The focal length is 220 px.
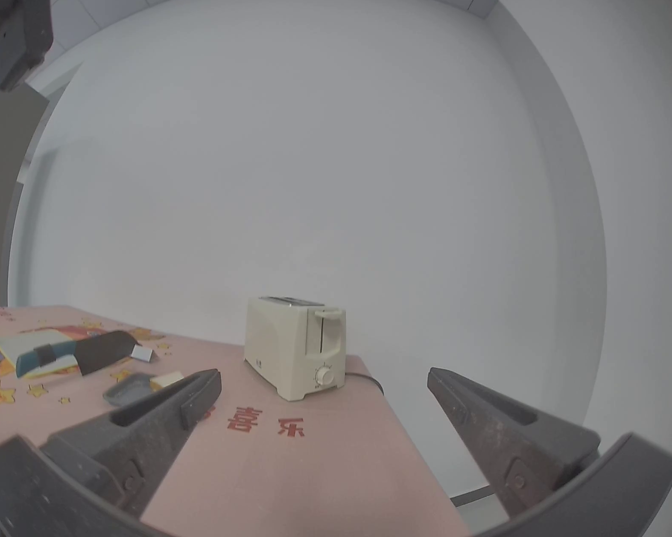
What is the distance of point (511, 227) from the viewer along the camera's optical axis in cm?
63.0

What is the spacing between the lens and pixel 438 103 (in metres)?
0.618

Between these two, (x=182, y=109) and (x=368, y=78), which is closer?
(x=182, y=109)

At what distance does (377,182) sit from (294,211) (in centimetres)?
24.9

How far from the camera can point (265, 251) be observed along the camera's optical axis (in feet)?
1.953

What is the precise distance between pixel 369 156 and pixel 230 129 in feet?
1.421

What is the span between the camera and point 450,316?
0.612 m

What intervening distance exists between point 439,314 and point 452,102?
28.96 inches

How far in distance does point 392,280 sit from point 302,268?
9.79 inches

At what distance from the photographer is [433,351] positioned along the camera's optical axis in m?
0.609

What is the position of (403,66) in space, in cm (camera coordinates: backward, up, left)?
(-61.4, 73.9, -25.7)

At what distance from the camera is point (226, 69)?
0.559 m

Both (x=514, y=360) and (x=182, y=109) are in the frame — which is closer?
(x=182, y=109)

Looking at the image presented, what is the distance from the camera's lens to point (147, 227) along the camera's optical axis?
18.68 inches

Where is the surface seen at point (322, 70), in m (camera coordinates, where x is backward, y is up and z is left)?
(-0.597, 0.680, 0.038)

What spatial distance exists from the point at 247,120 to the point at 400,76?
55.4cm

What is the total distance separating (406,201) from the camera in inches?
23.91

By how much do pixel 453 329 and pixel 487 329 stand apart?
133 millimetres

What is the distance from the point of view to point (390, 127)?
0.609 meters

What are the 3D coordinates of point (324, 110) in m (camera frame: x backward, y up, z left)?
(-0.600, 0.495, 0.031)

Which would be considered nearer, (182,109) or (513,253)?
(182,109)
